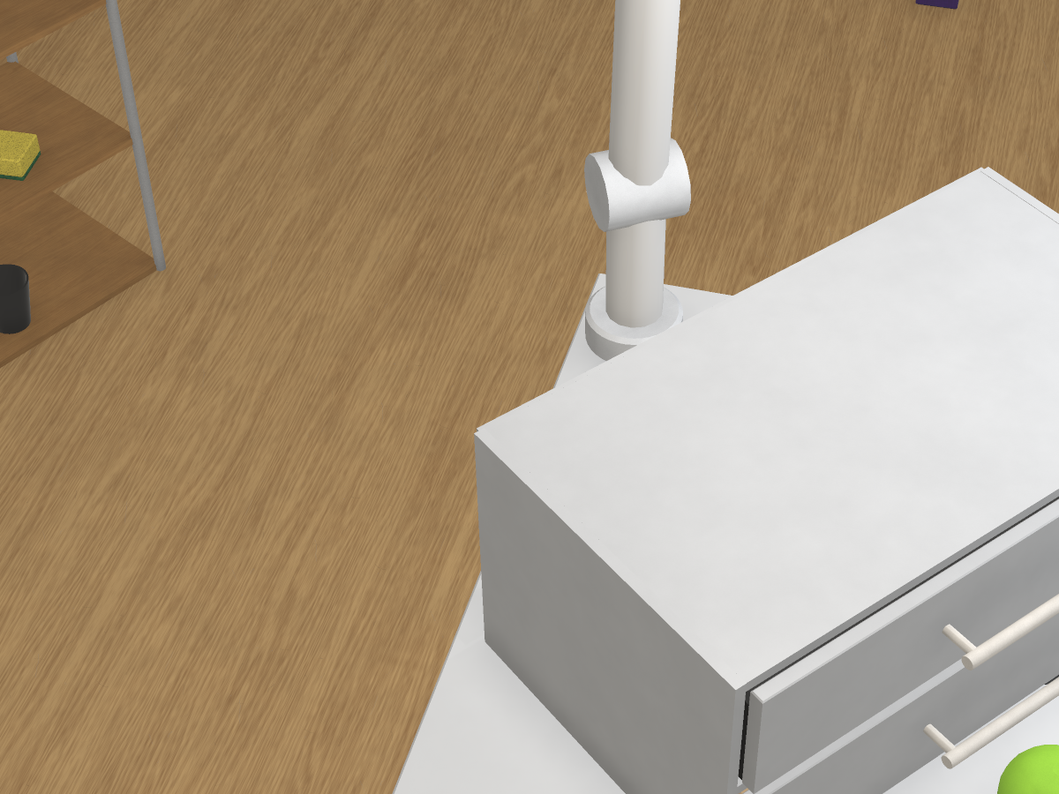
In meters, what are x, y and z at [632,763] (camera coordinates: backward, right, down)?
(-1.470, 0.074, 0.265)

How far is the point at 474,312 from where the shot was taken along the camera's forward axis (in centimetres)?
305.6

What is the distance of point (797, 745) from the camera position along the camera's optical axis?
53.29 inches

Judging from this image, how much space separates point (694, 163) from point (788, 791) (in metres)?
2.03

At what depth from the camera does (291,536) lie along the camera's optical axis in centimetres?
273.4

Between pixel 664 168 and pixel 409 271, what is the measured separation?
4.745 ft

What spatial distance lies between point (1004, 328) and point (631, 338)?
39.5cm

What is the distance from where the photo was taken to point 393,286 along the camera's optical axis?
3104mm

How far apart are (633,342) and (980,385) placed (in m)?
0.41

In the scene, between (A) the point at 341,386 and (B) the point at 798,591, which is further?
(A) the point at 341,386

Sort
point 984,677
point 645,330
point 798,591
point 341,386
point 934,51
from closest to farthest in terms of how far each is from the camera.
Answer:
point 798,591 < point 984,677 < point 645,330 < point 341,386 < point 934,51

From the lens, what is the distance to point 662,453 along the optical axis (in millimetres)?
1434

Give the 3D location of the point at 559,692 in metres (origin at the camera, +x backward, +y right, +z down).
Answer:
(-1.527, 0.023, 0.222)

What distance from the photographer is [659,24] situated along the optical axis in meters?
1.59

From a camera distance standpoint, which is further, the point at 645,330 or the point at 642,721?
the point at 645,330

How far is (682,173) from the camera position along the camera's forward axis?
67.72 inches

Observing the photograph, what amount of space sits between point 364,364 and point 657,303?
1212mm

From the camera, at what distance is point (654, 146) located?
1.68 meters

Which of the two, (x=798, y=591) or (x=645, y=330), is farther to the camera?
(x=645, y=330)

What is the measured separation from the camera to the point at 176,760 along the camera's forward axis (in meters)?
2.47

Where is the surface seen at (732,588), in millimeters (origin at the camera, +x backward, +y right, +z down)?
(-1343, 134, 126)

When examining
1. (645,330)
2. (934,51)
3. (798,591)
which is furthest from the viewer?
(934,51)

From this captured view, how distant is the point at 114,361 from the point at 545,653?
63.80 inches
